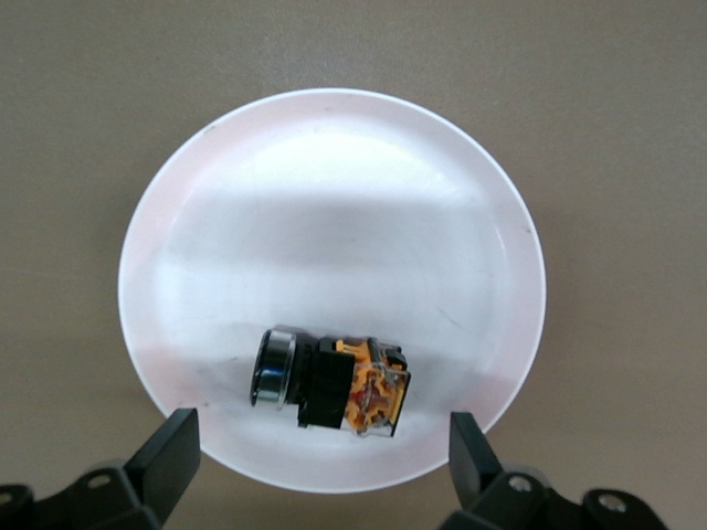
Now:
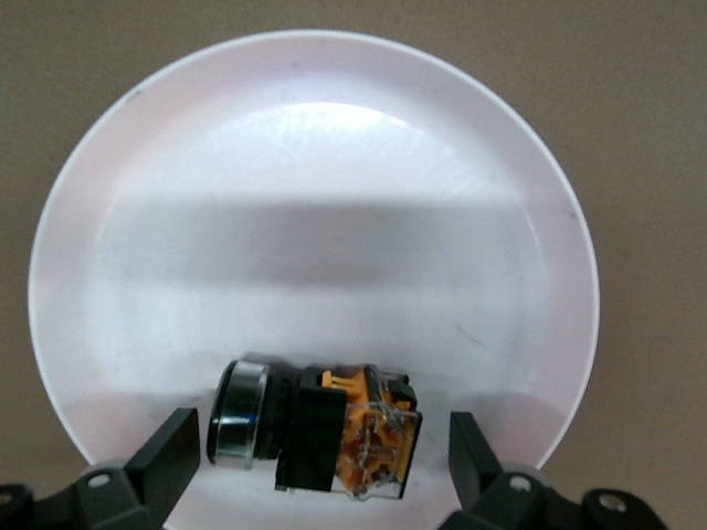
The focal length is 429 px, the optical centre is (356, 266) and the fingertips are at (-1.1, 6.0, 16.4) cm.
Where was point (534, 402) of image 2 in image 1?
[496, 371]
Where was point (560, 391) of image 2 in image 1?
[515, 364]
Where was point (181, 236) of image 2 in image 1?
[232, 232]
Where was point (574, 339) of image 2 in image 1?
[526, 324]
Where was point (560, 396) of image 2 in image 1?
[515, 368]
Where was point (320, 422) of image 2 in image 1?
[334, 376]
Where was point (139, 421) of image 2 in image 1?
[190, 375]
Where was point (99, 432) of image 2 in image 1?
[162, 381]
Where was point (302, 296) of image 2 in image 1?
[321, 282]
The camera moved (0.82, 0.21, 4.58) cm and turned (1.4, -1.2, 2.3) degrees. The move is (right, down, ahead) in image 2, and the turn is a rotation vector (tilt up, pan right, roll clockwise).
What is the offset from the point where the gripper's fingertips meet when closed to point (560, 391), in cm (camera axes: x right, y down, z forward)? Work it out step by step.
Match in image 1: (515, 364)
Lens distortion: small
Without the rotation = (515, 364) rotated by (-1.4, 1.2, -2.3) degrees = (530, 369)
Disparity in x = 530 - 560 = -30 px
Pixels from centre = 530 - 356 = 174 px
Depth = (focal length * move right - pixels from centre * move ahead) / disparity = (429 * 0.82 - 174 * 4.58) / (-30) = (351.78 - 796.92) / (-30) = -445.14 / (-30) = 14.8 cm
Right of the camera = (x - centre x) * depth / focal length = (560 - 356) * 14.8 / 429 = 7.0 cm
Down from the camera = (y - centre y) * depth / focal length = (391 - 266) * 14.8 / 429 = 4.3 cm
Offset = (right, down, depth) - fingertips = (7.0, 4.3, 14.8) - (-1.1, 6.0, 16.4) = (8.1, -1.7, -1.6) cm
If I closed now, would that point be between the fingertips? no
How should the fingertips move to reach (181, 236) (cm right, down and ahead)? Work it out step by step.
Match in image 1: (232, 232)
Lens distortion: small
Without the rotation = (232, 232) rotated by (-1.4, 1.2, -2.3) degrees = (241, 247)
Disparity in x = 241 - 181 = 60 px
Pixels from centre = 241 - 356 = -115 px
Depth = (focal length * move right - pixels from centre * move ahead) / disparity = (429 * 0.82 - (-115) * 4.58) / 60 = (351.78 - (-526.7)) / 60 = 878.48 / 60 = 14.6 cm
Right of the camera = (x - centre x) * depth / focal length = (181 - 356) * 14.6 / 429 = -6.0 cm
Down from the camera = (y - centre y) * depth / focal length = (236 - 266) * 14.6 / 429 = -1.0 cm
Offset = (right, down, depth) - fingertips = (-6.0, -1.0, 14.6) - (-1.1, 6.0, 16.4) = (-4.9, -7.0, -1.8) cm
If I closed now, would that point be between the fingertips? no
